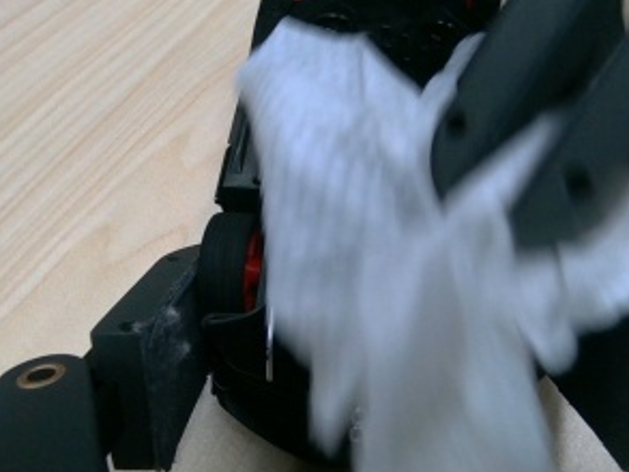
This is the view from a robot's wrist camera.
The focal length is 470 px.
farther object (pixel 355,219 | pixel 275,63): pixel 275,63
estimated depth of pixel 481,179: 2.4 inches
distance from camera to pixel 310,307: 2.9 inches
